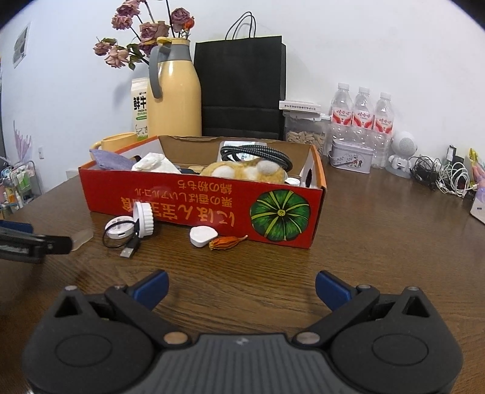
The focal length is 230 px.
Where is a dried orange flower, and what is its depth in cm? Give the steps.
Location: (226, 242)
Opposite edges: (208, 244), (240, 242)
Apparent size = √((240 − 208)² + (244 − 242)²) = 32 px
Physical size ≈ 3.4 cm
Distance = focal length × physical size ÷ apparent size = 230 × 3.4 ÷ 32 = 24.4 cm
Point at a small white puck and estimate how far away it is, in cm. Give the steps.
Location: (203, 235)
Opposite edges: (190, 242), (211, 227)
Apparent size = √((211 − 190)² + (242 − 227)²) = 26 px
Physical size ≈ 2.8 cm
Distance = focal length × physical size ÷ apparent size = 230 × 2.8 ÷ 26 = 24.8 cm
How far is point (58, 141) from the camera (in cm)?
95.2
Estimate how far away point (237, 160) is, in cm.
26.5
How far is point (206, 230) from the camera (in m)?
0.239
